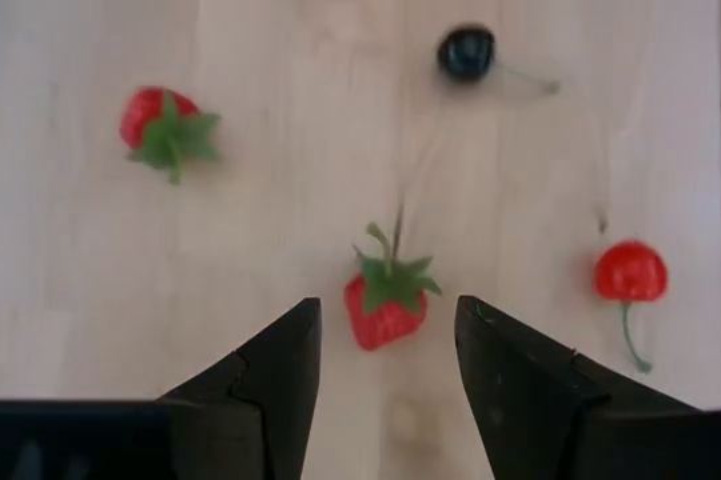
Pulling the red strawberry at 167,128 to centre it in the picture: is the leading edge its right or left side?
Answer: right
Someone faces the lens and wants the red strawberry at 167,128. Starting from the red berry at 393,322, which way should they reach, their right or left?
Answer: right
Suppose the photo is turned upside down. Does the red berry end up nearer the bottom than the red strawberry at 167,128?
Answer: no
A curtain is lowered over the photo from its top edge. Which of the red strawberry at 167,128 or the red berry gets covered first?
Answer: the red strawberry
